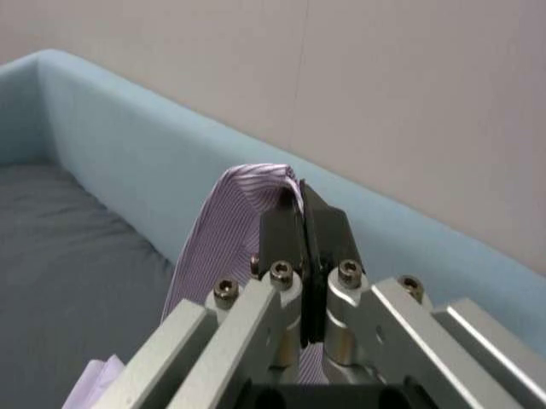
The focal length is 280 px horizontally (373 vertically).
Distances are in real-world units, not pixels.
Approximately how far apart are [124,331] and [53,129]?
965 mm

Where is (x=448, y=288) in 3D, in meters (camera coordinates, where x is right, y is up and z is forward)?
(0.342, -0.119, 0.528)

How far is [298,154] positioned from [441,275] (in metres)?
0.38

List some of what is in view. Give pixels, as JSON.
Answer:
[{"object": "shirt", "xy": [235, 225]}]

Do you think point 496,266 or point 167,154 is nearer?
point 496,266

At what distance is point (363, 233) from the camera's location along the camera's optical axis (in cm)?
60.9

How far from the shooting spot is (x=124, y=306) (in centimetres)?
75.6

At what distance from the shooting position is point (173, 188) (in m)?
0.89

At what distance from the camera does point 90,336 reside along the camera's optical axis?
0.66 meters

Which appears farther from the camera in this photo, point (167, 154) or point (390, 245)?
point (167, 154)

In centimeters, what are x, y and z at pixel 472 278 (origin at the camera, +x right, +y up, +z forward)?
(37.9, -10.2, 51.5)

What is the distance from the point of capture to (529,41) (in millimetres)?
463

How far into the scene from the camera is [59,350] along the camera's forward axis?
622 mm

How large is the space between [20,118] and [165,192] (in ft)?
2.67

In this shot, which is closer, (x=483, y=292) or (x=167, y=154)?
(x=483, y=292)

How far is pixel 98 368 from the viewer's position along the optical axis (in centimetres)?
55.5

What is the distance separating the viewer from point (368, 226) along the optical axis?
1.984 ft

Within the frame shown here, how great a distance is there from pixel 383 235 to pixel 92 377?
24.71 inches
